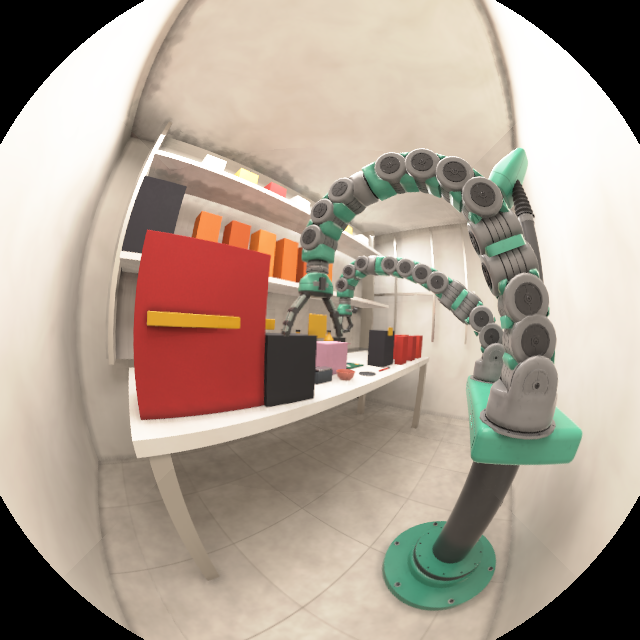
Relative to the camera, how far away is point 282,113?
0.94 m

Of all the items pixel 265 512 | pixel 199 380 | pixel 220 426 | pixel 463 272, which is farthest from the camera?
pixel 463 272

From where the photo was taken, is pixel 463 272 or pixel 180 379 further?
pixel 463 272

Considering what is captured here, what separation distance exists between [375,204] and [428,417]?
2492 millimetres

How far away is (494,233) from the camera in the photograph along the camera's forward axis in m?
0.31

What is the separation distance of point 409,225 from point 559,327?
2.20 metres

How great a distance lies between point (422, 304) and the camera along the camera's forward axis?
247.5cm

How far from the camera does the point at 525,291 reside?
266 mm

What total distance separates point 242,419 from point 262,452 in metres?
1.23

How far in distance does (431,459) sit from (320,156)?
2558mm

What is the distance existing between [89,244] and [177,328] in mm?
1217

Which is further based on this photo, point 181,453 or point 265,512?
point 181,453

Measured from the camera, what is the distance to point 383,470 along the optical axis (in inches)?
50.84

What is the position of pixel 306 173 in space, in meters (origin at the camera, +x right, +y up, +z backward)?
(-0.118, 1.284, -1.631)

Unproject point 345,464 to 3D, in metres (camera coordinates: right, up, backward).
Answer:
(0.191, -1.081, -1.393)

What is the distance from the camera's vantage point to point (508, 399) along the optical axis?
269 mm

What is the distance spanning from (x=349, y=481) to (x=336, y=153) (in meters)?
2.36

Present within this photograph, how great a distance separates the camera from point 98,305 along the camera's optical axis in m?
0.87

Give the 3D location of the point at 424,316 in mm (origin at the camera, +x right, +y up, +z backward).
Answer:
(1262, 42, -2453)

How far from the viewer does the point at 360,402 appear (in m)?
2.43

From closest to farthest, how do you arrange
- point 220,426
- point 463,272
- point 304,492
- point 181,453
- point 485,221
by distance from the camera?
point 485,221 < point 220,426 < point 304,492 < point 181,453 < point 463,272

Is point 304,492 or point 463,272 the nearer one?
point 304,492

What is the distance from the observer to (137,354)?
41.2 centimetres
